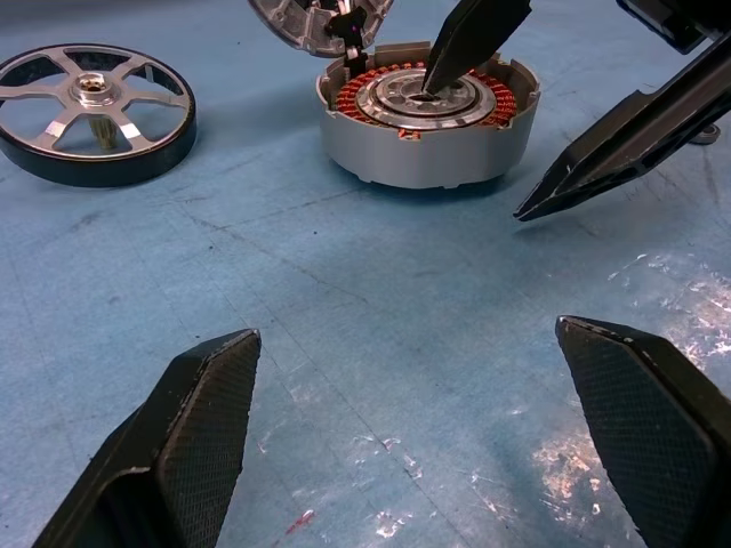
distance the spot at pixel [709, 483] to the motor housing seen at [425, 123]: 0.15m.
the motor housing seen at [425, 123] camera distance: 0.18m.
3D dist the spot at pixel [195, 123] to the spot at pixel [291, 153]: 0.05m.
